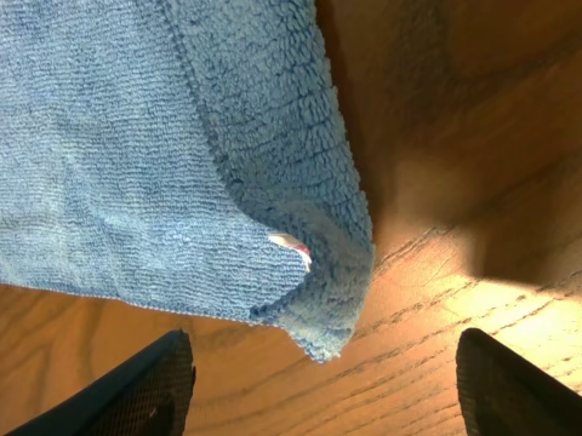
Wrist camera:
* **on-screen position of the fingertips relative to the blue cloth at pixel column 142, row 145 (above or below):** below
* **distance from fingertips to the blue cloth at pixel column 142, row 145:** 9.3 centimetres
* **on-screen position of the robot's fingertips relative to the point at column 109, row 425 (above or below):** above
